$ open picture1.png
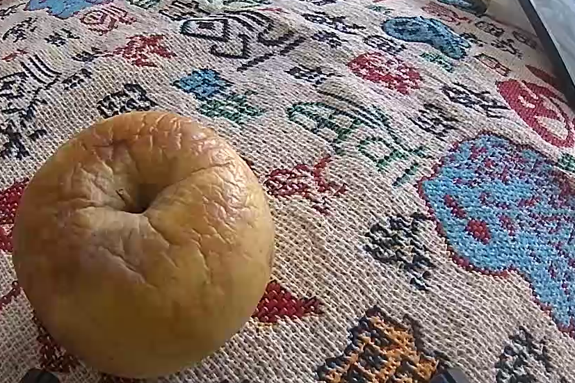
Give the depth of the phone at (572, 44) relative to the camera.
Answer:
Roughly 0.210m.
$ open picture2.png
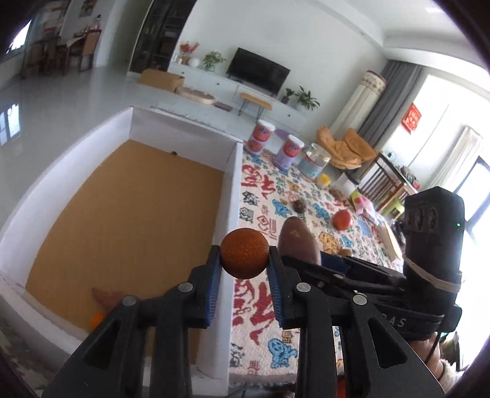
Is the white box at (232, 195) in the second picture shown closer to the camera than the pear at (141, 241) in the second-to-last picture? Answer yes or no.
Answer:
No.
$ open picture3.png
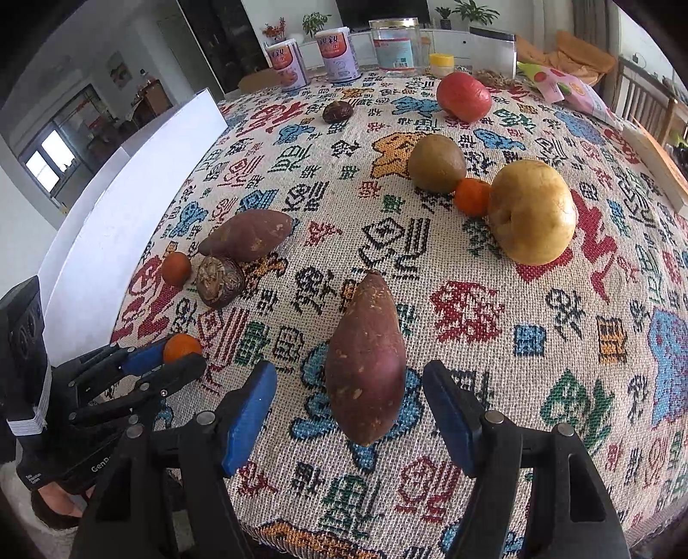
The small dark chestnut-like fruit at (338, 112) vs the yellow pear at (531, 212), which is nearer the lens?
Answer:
The yellow pear.
